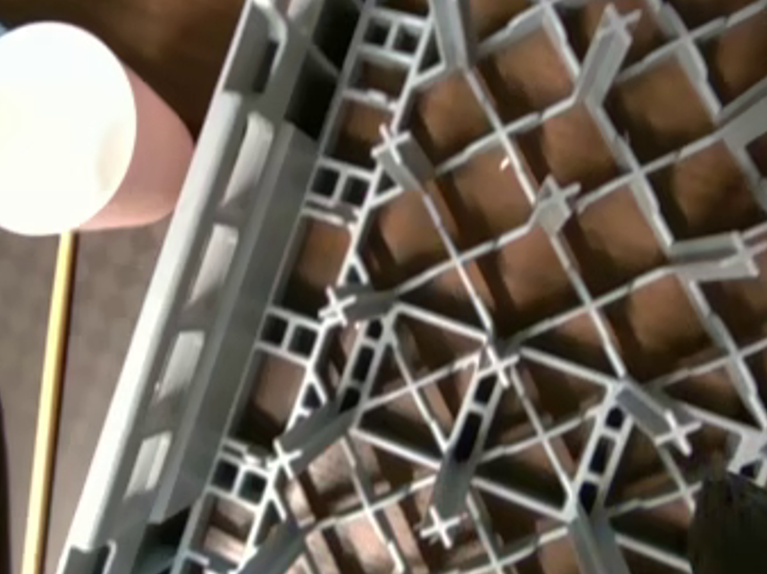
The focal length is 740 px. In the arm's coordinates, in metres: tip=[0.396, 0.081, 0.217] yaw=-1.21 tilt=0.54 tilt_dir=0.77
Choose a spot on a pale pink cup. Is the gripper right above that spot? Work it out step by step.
Pale pink cup: pixel (69, 139)
Going straight down, the gripper lands at: (441, 386)
Offset right in the picture ≈ -0.155 m
Offset up in the picture ≈ 0.104 m
Picture right, in the arm's axes = (cos(yaw), sin(yaw)) = (cos(-1.21), sin(-1.21)) = (0.353, -0.936)
Picture up, in the arm's axes = (-sin(yaw), cos(yaw)) = (0.936, 0.353)
Move = offset right × picture right + offset up × picture up = -0.155 × (0.353, -0.936) + 0.104 × (0.936, 0.353) = (0.043, 0.182) m
Goal = tip + move = (0.396, 0.081) + (0.043, 0.182) = (0.439, 0.263) m
Length of the move = √(0.043² + 0.182²) = 0.187 m
Lined up (within 0.02 m)? 0.187 ≥ 0.02, so no
